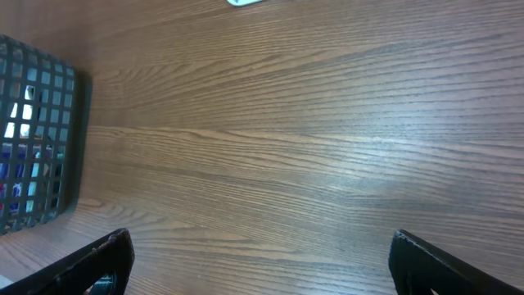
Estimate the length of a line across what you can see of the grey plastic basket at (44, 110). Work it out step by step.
Physical size ≈ 34.3 cm
Edges: (44, 52), (44, 222)
Size in the image = 222 - 52 = 170 px
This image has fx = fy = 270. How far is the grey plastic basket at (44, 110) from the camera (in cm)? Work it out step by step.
Distance from the camera = focal length × physical size / size in the image = 270 × 34.3 / 170 = 54.5 cm
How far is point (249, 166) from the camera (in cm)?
41.2
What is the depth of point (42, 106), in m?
0.51
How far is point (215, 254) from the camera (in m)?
0.43
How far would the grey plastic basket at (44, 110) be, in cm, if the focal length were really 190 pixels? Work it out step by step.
Distance from the camera = focal length × physical size / size in the image = 190 × 34.3 / 170 = 38.3 cm
